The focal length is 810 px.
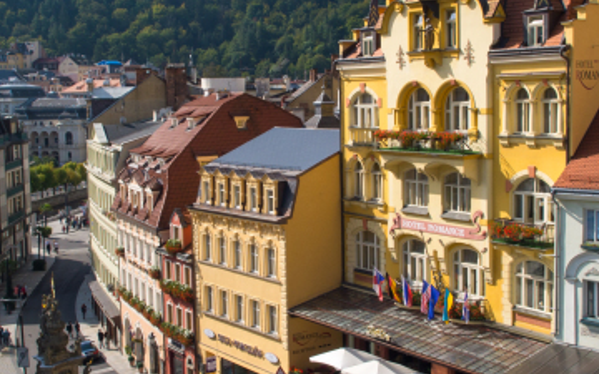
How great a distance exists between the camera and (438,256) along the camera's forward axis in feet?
124

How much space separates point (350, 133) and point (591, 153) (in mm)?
14365

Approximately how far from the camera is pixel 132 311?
61.2 metres

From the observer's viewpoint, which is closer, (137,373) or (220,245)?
(220,245)

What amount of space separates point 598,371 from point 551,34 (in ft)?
43.6

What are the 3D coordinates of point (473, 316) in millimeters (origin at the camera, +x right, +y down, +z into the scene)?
(7575, 5650, 35434)

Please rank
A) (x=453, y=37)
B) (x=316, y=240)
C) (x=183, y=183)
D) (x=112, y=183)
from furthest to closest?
(x=112, y=183), (x=183, y=183), (x=316, y=240), (x=453, y=37)

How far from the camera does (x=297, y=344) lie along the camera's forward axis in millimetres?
42697

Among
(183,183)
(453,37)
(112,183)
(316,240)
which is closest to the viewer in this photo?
(453,37)

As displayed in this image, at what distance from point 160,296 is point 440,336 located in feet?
81.9

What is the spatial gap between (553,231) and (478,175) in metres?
4.33

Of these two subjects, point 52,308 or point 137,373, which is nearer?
point 52,308

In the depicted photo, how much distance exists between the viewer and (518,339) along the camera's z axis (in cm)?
3355

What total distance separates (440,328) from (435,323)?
24.3 inches

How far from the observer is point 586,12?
31502mm

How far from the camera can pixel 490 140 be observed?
34.6 m

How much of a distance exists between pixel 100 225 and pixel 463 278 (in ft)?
151

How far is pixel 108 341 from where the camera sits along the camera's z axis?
6646 centimetres

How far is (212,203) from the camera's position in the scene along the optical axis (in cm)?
4817

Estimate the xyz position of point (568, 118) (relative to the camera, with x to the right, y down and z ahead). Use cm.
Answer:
(1048, -266, 3148)

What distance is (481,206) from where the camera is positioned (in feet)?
115

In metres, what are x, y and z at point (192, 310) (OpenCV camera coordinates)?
(-6.59, 7.56, 50.30)
